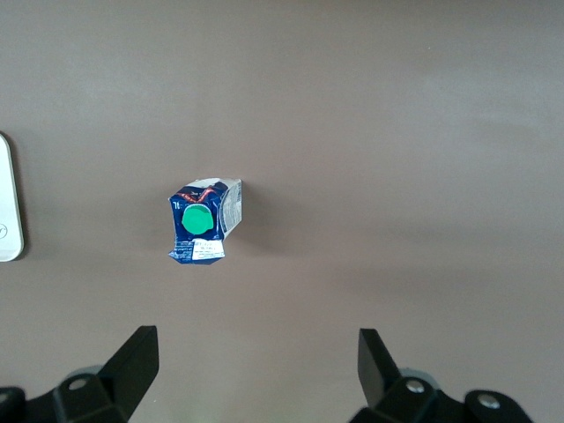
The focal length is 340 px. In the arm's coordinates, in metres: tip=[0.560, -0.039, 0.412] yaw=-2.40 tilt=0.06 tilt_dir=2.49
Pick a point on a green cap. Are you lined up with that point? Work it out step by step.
Green cap: pixel (196, 219)
Where the gripper would land: (272, 206)
Error right in the image ≈ -0.080 m
Error up in the image ≈ 0.016 m, ignoring height (the point only appears below the landing spot because of the viewpoint)
Image right, in the arm's axes = (cos(yaw), sin(yaw)) = (cos(-2.40), sin(-2.40)) = (-0.737, -0.675)
Image up, in the arm's axes = (-sin(yaw), cos(yaw)) = (0.675, -0.737)
Move = error right × image right + error up × image up = -0.080 × (-0.737, -0.675) + 0.016 × (0.675, -0.737) = (0.070, 0.042) m
Target = tip + move = (0.560, -0.039) + (0.070, 0.042) = (0.630, 0.003) m
Distance to move = √(0.070² + 0.042²) = 0.082 m
Lined up (within 0.02 m)? 0.082 ≥ 0.02, so no
